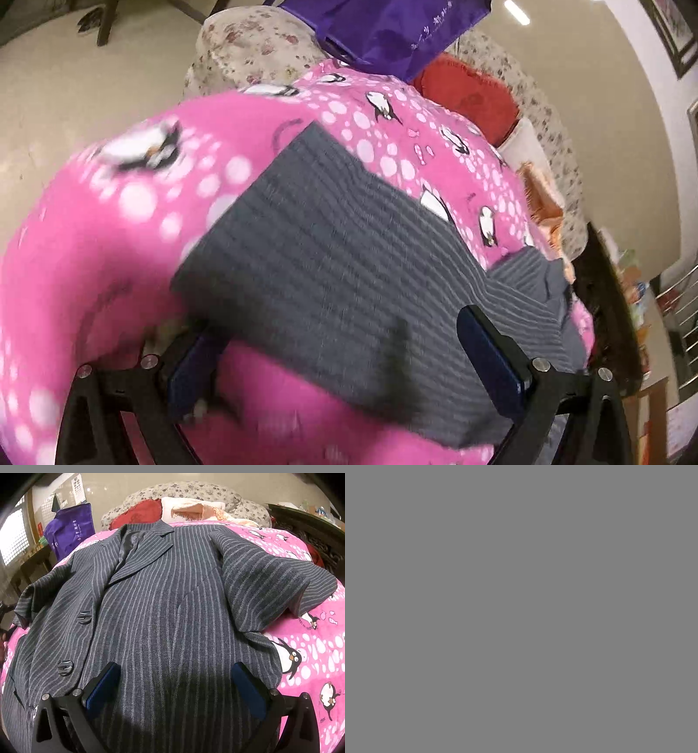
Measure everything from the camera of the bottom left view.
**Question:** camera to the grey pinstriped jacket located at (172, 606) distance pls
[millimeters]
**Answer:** Estimated at 138 millimeters.

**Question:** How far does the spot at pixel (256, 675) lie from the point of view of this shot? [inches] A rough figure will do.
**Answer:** Roughly 3 inches.

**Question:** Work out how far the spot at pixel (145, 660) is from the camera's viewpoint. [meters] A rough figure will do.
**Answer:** Approximately 0.10 meters.

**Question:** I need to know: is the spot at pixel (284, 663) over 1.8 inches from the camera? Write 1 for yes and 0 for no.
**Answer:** 1

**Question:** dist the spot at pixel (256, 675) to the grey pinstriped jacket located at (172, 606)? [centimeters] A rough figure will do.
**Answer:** approx 10 centimeters

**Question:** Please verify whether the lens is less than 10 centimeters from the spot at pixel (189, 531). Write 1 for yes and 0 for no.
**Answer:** 0

